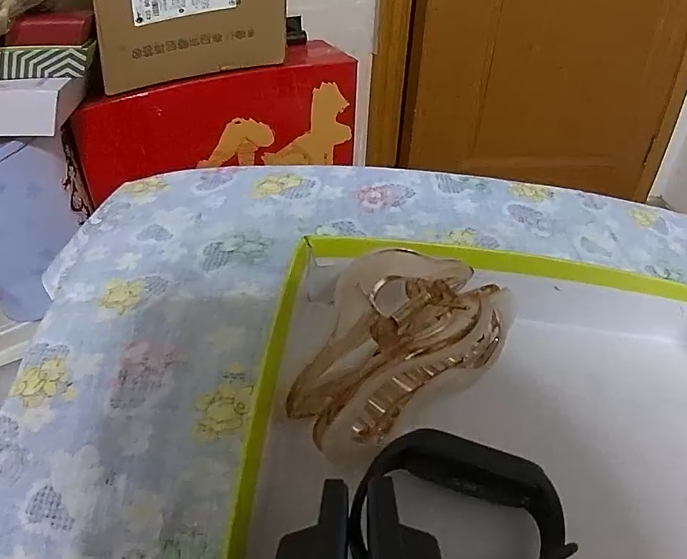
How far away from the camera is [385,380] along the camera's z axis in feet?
0.428

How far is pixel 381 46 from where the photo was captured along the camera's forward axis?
2.475 ft

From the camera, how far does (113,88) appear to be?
1.712 ft

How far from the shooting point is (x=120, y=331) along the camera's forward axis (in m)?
0.188

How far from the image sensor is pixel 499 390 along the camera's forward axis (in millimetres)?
167

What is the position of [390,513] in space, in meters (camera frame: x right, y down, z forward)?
(0.010, 0.050, 0.092)

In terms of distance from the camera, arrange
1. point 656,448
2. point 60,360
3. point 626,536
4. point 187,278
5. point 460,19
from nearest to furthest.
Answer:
1. point 626,536
2. point 656,448
3. point 60,360
4. point 187,278
5. point 460,19

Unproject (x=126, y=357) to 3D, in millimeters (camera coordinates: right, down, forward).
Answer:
(-89, 29, 176)

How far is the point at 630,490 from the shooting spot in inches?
5.26

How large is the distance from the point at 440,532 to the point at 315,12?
786 mm

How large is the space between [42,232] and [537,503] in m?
0.600

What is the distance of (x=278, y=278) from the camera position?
0.700ft

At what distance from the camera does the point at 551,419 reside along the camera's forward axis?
15.8 cm

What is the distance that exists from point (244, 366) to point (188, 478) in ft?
0.162

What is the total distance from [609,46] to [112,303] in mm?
1092

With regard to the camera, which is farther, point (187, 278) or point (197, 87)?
point (197, 87)

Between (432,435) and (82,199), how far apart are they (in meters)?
0.610

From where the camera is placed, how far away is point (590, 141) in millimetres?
1010

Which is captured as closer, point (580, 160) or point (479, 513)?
point (479, 513)

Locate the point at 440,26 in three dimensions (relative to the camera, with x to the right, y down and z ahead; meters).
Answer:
(0.163, -0.455, 0.732)

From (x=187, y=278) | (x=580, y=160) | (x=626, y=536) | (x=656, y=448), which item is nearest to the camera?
(x=626, y=536)

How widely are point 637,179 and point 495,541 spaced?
136.8 centimetres
